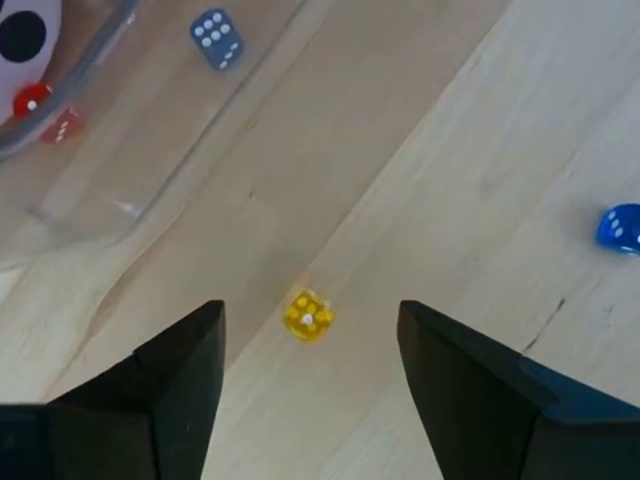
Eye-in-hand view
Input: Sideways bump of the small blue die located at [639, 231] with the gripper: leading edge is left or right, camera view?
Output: right
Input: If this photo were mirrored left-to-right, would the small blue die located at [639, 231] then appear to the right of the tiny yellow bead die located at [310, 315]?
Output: no
